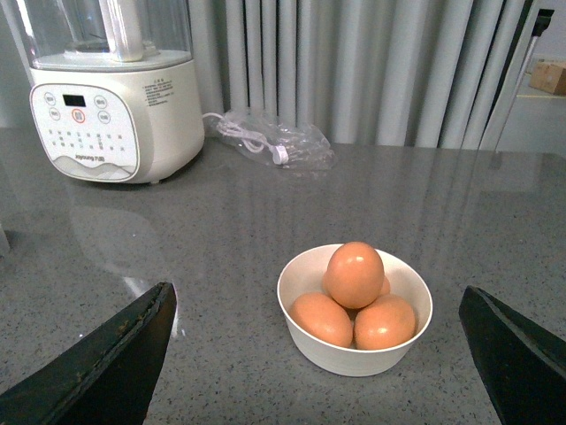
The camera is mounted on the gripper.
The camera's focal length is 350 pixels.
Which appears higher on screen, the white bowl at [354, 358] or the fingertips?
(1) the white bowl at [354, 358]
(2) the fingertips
2
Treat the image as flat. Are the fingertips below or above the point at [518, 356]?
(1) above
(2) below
1
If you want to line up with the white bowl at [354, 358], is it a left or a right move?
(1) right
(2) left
1
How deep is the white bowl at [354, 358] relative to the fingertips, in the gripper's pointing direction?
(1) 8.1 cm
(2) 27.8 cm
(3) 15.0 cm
1
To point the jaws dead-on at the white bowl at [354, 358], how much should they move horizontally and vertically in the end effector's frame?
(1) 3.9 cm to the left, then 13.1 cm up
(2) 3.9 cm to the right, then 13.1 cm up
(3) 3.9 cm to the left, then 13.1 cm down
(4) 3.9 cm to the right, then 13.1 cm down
4
